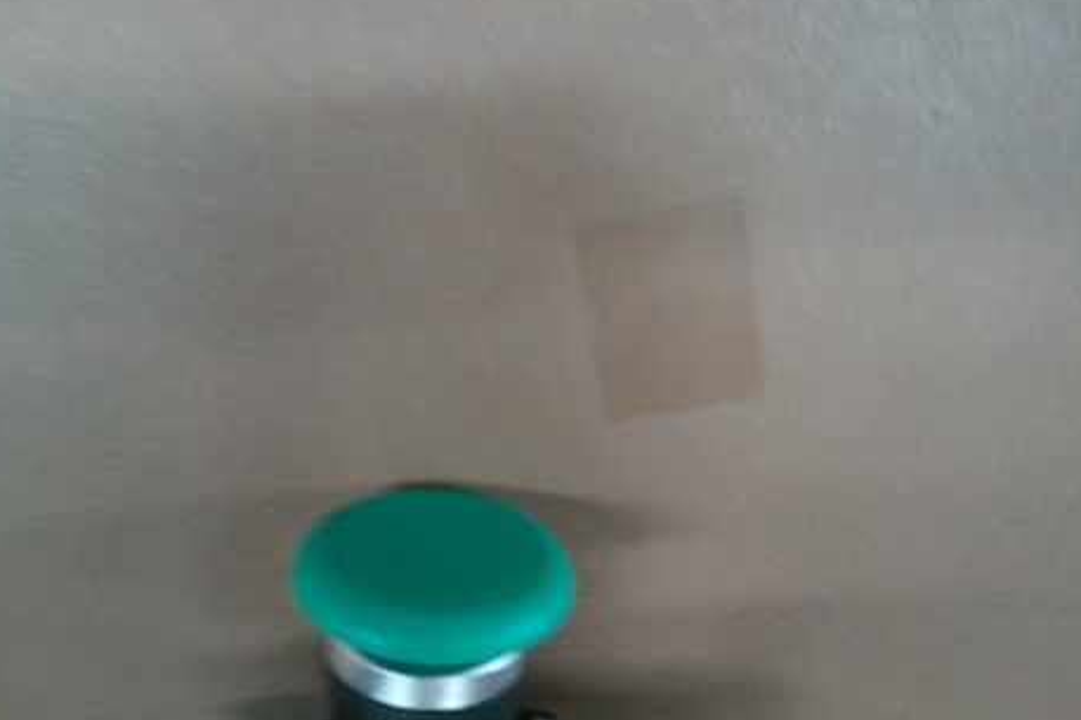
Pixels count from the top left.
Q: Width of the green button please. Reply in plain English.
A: 1.5 in wide.
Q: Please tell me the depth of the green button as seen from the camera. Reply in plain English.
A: About 4.9 in.
